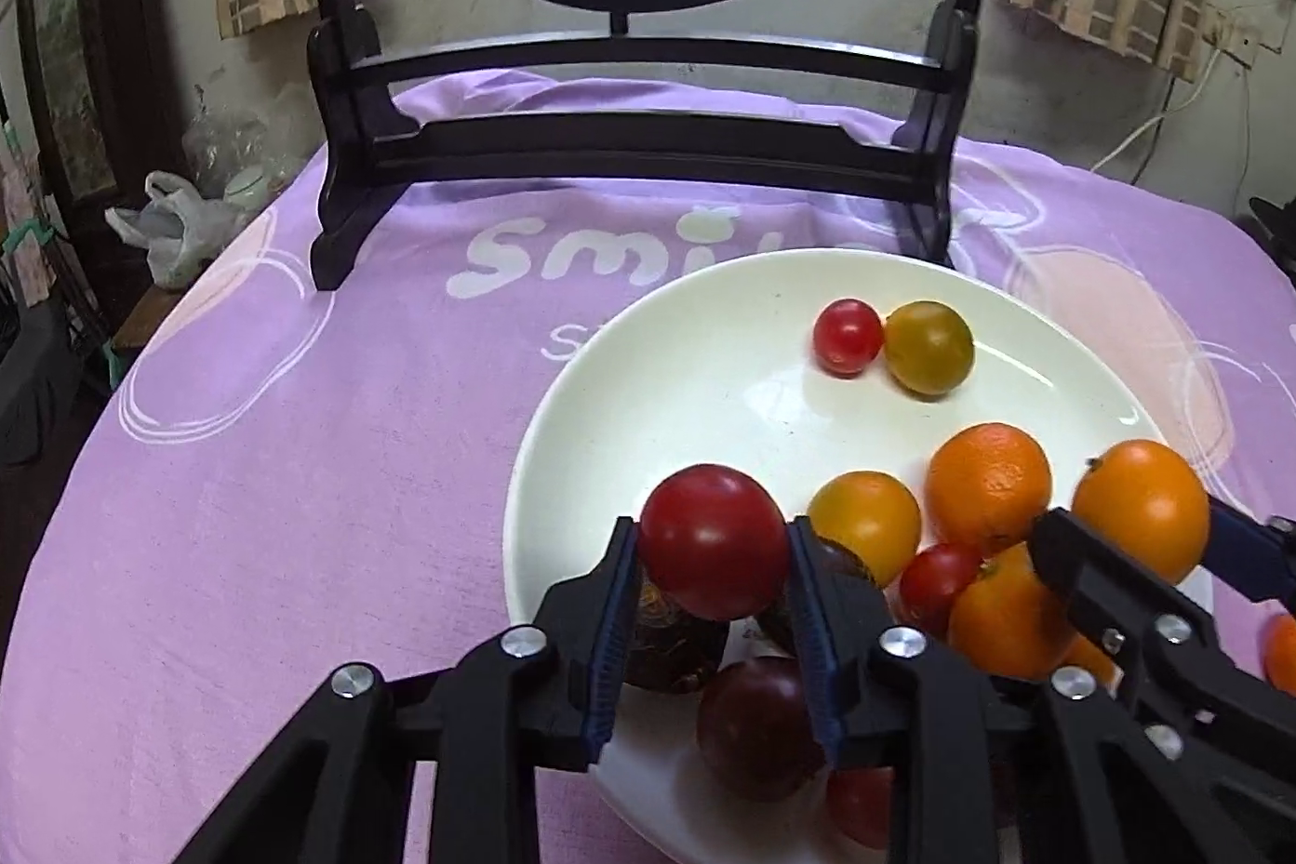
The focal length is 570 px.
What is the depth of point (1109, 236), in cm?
31.9
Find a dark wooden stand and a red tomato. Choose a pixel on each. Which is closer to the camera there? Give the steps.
Dark wooden stand: pixel (627, 137), depth ~ 29.2 cm
Red tomato: pixel (713, 537), depth ~ 10.4 cm
Depths: 10.4 < 29.2
Closer to the camera: red tomato
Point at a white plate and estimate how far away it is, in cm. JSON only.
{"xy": [684, 397], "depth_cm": 22.1}
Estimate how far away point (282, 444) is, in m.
0.20
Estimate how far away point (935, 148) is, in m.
0.26
